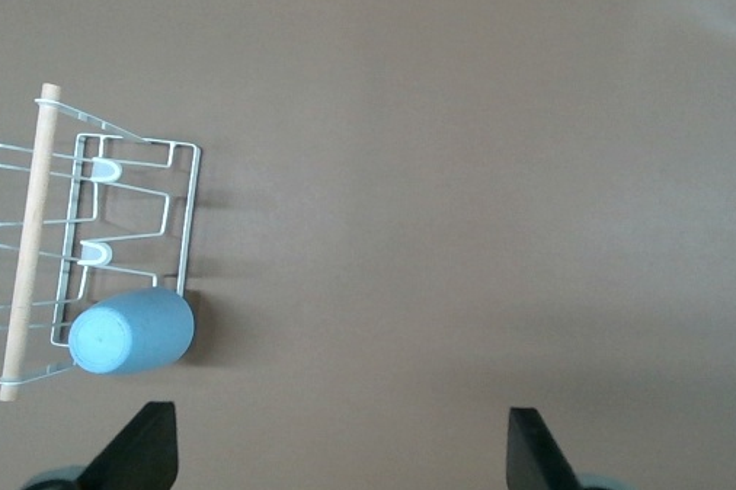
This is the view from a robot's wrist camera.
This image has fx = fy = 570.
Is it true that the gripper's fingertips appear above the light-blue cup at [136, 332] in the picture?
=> no
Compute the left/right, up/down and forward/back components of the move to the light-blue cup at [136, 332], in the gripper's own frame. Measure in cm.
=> left by 18.4; down by 4.8; forward by 28.1
